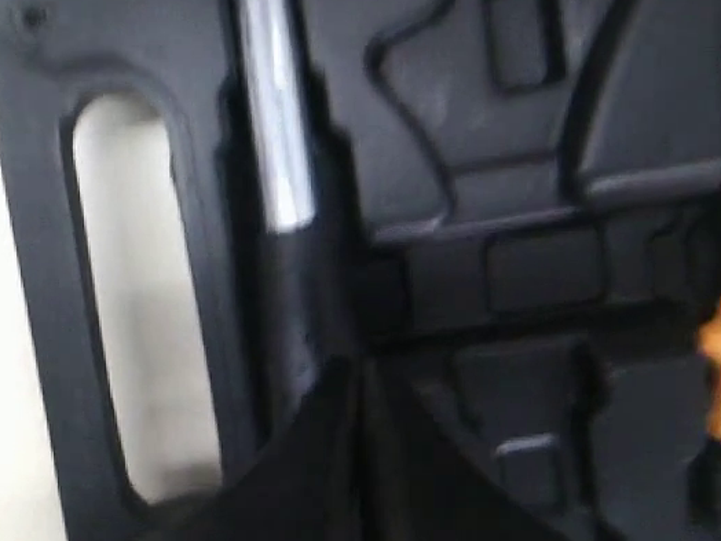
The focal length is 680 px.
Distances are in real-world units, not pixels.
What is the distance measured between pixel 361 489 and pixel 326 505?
0.109ft

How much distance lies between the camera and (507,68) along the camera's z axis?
0.150 meters

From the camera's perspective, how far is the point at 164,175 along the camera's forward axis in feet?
0.548

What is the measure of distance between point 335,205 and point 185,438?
73 mm

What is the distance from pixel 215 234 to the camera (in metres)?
0.140

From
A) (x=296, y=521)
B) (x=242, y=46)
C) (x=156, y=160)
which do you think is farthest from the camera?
(x=156, y=160)

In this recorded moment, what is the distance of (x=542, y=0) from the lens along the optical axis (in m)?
0.149

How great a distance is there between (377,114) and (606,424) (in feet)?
0.270

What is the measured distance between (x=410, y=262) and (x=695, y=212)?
0.066m

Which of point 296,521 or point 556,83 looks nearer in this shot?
point 296,521

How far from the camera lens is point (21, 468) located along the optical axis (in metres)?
0.181

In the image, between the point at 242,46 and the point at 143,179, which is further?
the point at 143,179

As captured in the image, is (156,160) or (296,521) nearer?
(296,521)

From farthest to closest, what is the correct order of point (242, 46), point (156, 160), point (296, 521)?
1. point (156, 160)
2. point (242, 46)
3. point (296, 521)

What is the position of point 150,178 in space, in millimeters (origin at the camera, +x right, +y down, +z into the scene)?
(-52, -23, 167)

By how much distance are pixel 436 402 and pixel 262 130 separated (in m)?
0.070

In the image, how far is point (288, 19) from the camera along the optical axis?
0.458 ft

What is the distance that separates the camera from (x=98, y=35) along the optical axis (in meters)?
0.136

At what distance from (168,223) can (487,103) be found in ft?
0.271

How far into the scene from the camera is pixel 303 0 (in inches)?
5.45

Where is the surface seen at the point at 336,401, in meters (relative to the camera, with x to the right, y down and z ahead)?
(-0.003, 0.019, 0.098)

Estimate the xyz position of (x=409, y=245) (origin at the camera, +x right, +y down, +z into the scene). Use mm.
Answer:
(12, -6, 160)

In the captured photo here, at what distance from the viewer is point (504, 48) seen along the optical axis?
5.91 inches
